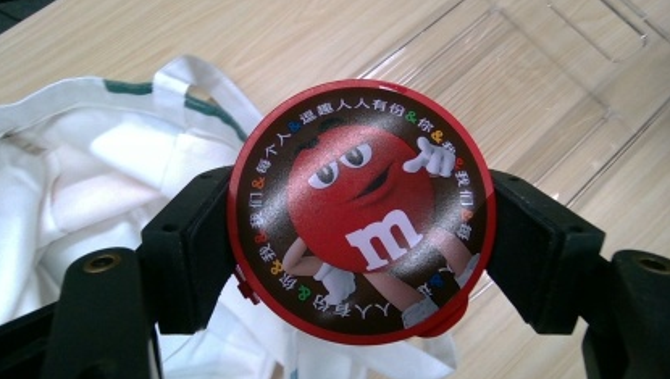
Let me know the depth of the round red tin near x=362, y=210. Not visible? Then just say not visible. Answer: About 7.4 centimetres.
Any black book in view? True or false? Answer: False.
